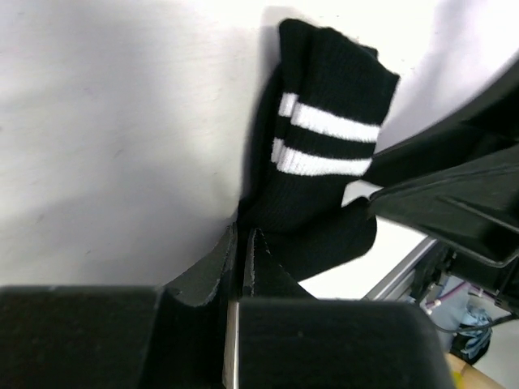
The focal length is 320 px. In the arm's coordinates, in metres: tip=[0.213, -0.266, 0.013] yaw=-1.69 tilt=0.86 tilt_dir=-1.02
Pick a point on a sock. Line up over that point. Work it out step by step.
Sock: pixel (341, 105)
Going straight down, the gripper lands at: (236, 228)
Error right in the image ≈ 0.041 m
Error up in the image ≈ 0.057 m
Image right, in the arm's axes = (cos(yaw), sin(yaw)) = (cos(-1.69), sin(-1.69)) = (-0.119, -0.993)
Image up, in the arm's axes = (-sin(yaw), cos(yaw)) = (0.993, -0.119)
Move = error right × image right + error up × image up = 0.041 × (-0.119, -0.993) + 0.057 × (0.993, -0.119) = (0.052, -0.047) m
Target = tip + move = (0.213, -0.266) + (0.052, -0.047) = (0.265, -0.313) m
Distance to move = √(0.052² + (-0.047)²) = 0.070 m
Already lined up (within 0.02 m)? 0.070 ≥ 0.02, so no
